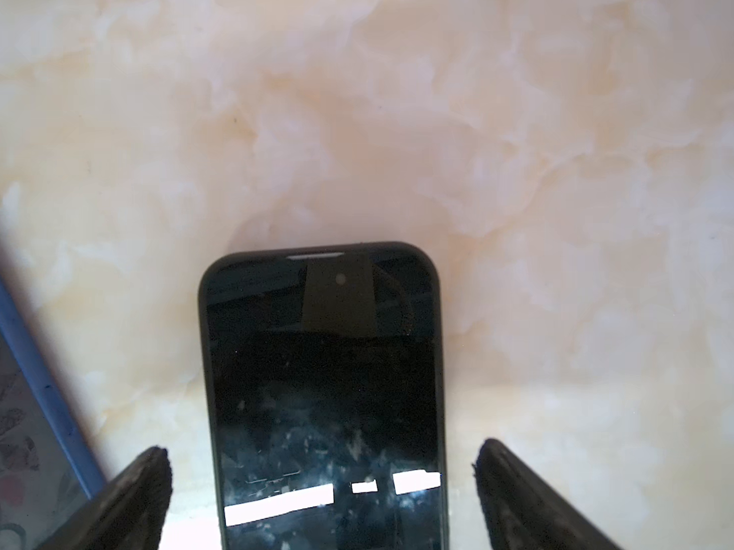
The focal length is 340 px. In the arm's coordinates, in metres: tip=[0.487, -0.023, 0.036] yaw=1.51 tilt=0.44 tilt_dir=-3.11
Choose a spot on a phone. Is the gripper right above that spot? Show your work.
Phone: pixel (324, 340)
Where the gripper would land: (319, 433)
Gap right in the picture ~ 0.001 m
Gap up in the picture ~ 0.029 m
Picture right, in the arm's axes = (cos(yaw), sin(yaw)) = (cos(1.51), sin(1.51)) = (0.061, 0.998)
Picture up, in the arm's axes = (-sin(yaw), cos(yaw)) = (-0.998, 0.061)
Move = gap right * picture right + gap up * picture up = 0.001 * (0.061, 0.998) + 0.029 * (-0.998, 0.061) = (-0.029, 0.003) m
Target = tip + move = (0.487, -0.023) + (-0.029, 0.003) = (0.458, -0.020) m
Length of the move = sqrt((-0.029)**2 + 0.003**2) = 0.029 m
Lined up (within 0.02 m)? 0.029 >= 0.02, so no
